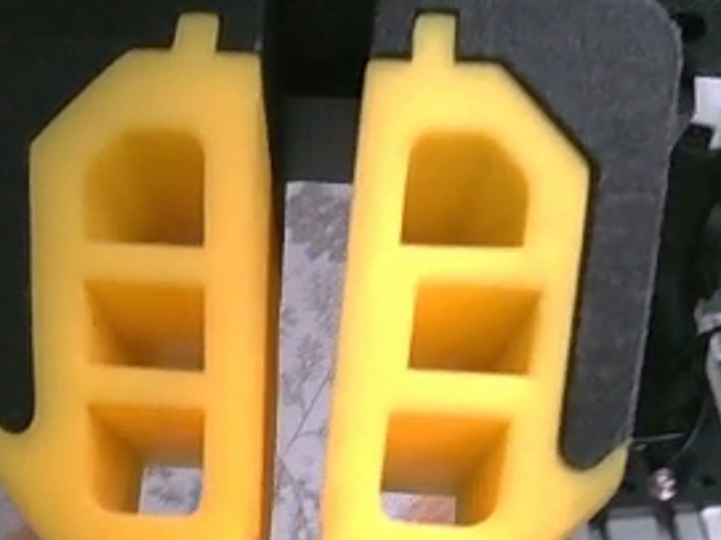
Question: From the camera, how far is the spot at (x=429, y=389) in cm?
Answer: 9.0

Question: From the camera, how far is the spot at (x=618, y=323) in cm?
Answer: 9.2

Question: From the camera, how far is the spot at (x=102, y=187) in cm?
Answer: 9.3

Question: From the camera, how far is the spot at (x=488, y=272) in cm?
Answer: 9.1

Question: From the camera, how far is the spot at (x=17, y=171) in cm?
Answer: 9.1

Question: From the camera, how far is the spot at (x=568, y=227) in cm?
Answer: 9.2

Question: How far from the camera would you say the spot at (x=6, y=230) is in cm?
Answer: 9.1

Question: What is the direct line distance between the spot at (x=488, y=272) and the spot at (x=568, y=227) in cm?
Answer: 0.8

